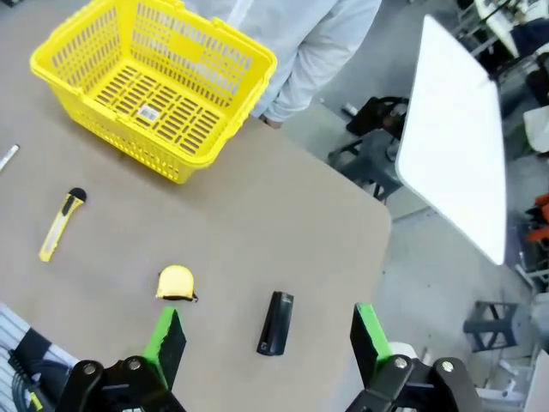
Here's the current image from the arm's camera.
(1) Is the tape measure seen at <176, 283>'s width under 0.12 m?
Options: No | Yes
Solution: Yes
